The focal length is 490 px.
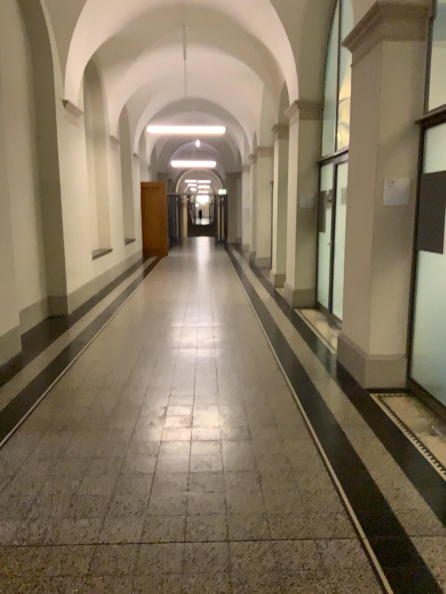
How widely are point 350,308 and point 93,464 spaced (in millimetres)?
2547

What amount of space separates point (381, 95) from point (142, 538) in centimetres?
353

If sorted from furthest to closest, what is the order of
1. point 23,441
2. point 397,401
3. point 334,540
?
1. point 397,401
2. point 23,441
3. point 334,540

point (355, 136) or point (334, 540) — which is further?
point (355, 136)

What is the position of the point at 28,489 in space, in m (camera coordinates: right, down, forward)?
(-1.07, 1.06, 2.70)

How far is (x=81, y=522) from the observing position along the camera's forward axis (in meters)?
2.42

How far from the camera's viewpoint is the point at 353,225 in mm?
4172

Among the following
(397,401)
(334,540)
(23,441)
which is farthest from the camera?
(397,401)

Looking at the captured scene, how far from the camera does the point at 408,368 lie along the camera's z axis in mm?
4328

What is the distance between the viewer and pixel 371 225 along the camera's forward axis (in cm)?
406

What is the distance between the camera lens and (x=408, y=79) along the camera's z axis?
3.86m

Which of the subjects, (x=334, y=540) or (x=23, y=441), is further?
(x=23, y=441)

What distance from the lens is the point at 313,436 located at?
332 centimetres

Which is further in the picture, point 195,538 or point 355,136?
point 355,136

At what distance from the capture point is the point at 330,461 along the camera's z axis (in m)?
2.98

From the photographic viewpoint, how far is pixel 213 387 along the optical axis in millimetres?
4211

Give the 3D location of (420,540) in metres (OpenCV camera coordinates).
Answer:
(0.90, 1.13, 2.28)

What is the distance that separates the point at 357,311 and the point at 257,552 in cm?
252

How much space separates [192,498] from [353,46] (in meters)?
3.62

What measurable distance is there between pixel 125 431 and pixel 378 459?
5.43 ft

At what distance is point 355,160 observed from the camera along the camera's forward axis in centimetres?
412

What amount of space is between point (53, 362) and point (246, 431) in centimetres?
242

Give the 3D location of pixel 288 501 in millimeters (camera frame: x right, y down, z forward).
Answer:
(335, 1078, 2586)
